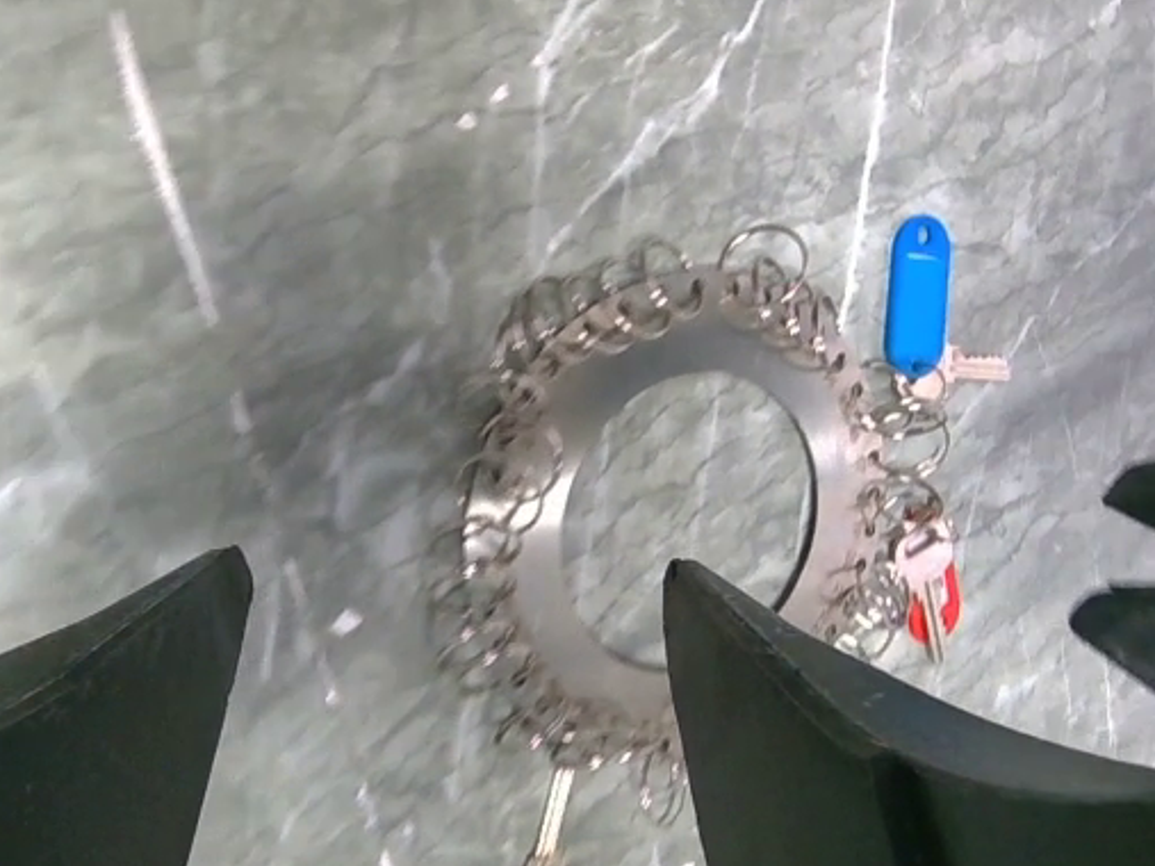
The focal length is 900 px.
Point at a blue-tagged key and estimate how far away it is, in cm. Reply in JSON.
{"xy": [916, 301], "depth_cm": 26.7}
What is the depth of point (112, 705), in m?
0.098
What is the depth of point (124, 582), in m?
0.193
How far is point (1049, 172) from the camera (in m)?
0.287
